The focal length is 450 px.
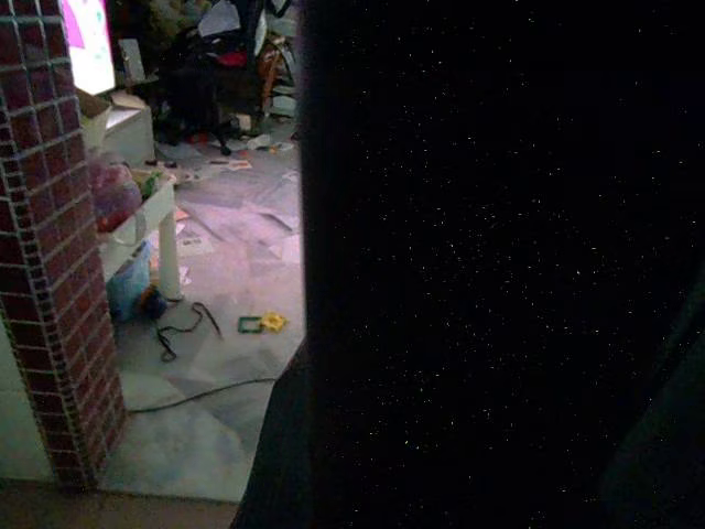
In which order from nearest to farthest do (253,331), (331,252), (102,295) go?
(331,252) → (102,295) → (253,331)

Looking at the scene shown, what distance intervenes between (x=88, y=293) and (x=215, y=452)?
42.6 cm

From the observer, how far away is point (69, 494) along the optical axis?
2.727 feet

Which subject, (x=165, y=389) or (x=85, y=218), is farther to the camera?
(x=165, y=389)

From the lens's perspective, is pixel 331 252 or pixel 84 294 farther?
pixel 84 294

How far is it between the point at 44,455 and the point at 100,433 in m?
0.10

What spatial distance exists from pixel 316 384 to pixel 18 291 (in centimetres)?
71.9

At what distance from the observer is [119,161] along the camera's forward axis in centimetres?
93.0

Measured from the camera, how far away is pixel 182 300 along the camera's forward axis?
4.379ft

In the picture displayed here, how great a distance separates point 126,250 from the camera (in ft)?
3.09

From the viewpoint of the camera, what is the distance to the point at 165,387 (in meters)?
1.06

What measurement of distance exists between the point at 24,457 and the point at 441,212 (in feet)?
3.48

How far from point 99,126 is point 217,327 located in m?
0.59

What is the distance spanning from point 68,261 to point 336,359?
2.428 ft

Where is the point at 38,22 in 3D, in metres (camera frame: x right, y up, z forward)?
(-0.390, 0.296, 0.549)

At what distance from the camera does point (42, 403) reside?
2.390 ft

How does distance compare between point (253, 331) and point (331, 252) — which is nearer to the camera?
point (331, 252)

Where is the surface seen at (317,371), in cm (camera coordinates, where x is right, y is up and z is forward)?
(-0.5, -1.7, 6.7)

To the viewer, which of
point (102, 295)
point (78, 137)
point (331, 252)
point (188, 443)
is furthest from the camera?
point (188, 443)

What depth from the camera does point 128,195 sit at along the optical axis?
3.058 feet

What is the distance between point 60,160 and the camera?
61.9cm

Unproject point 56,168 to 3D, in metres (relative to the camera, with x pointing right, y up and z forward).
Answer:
(-0.412, 0.131, 0.615)

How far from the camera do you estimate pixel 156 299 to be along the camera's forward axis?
1241mm
